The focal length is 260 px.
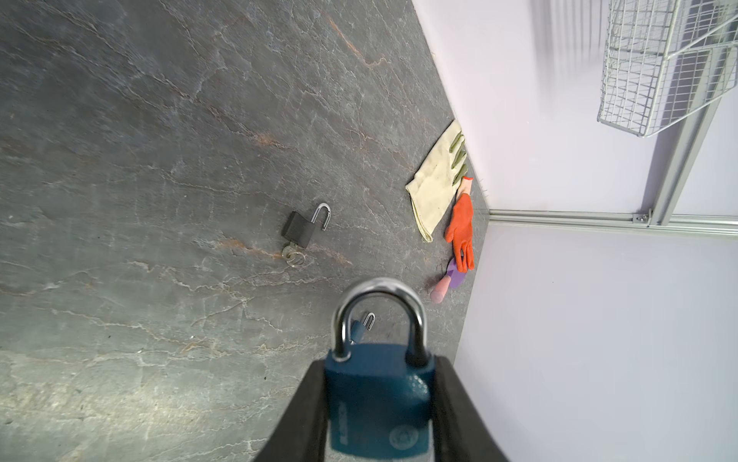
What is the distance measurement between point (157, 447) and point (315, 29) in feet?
1.321

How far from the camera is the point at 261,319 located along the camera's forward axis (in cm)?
27.0

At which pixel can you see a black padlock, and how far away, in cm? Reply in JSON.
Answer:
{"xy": [301, 230], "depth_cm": 28.7}

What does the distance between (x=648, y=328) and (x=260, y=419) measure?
802 mm

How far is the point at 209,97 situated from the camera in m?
0.221

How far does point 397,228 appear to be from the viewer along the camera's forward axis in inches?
17.64

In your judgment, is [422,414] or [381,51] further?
[381,51]

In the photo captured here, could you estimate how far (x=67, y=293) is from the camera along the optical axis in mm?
168

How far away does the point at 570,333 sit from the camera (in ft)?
2.124

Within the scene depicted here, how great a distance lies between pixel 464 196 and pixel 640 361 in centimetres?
50.6

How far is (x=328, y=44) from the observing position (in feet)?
1.022

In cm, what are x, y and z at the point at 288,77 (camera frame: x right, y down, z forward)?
(-9.1, -14.9, 27.5)

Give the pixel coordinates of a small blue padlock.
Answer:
(361, 325)

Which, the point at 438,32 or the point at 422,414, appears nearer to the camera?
the point at 422,414

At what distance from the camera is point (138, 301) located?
19.5 cm

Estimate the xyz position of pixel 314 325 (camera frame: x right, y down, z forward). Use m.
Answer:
(-0.074, 0.115, 0.323)

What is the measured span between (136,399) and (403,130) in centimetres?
43.6

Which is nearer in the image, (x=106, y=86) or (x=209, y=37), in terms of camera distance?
(x=106, y=86)

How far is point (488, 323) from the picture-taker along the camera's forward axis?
2.445 feet
